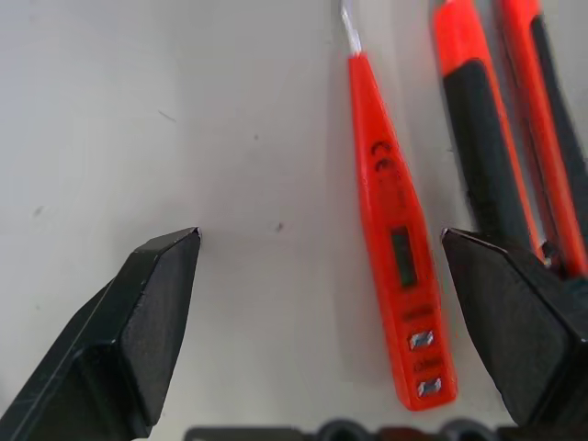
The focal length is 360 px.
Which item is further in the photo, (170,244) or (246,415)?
(246,415)

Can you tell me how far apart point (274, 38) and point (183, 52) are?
0.084 feet

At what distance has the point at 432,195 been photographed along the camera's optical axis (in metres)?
0.102

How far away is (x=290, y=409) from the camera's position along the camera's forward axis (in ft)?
0.339

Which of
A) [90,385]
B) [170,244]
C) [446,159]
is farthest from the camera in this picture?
[446,159]

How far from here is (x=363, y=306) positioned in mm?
103

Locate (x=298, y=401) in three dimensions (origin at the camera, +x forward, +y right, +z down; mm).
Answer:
(103, 2, 51)

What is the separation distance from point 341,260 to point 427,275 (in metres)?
0.023

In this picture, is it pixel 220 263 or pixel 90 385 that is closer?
pixel 90 385

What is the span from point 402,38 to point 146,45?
0.233 ft

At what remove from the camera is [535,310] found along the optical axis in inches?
2.55

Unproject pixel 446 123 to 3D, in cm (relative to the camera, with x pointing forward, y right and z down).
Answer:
(10.1, 4.4, -2.8)

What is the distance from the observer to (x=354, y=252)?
4.04 inches

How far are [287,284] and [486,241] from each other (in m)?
0.052

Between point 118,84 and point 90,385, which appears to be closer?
point 90,385

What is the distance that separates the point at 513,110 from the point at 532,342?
6.5 cm

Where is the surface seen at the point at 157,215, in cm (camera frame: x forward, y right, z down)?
(10.2, -3.8, -0.2)

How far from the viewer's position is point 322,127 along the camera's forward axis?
10.1 cm

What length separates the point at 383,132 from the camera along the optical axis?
0.315ft

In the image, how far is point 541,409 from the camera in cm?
6.4

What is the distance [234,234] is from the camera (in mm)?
103

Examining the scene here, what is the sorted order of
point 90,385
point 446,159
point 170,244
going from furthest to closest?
point 446,159 → point 170,244 → point 90,385
